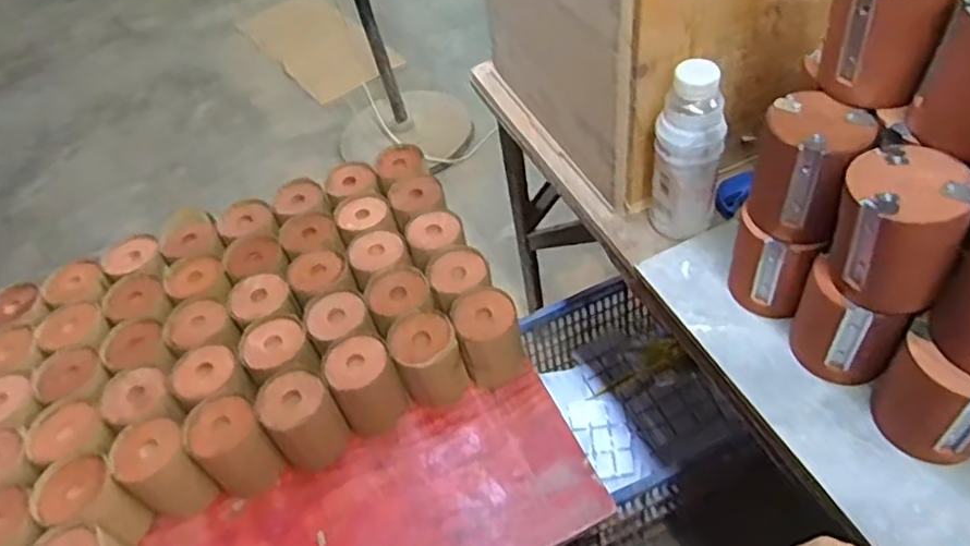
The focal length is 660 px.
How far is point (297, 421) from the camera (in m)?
0.791
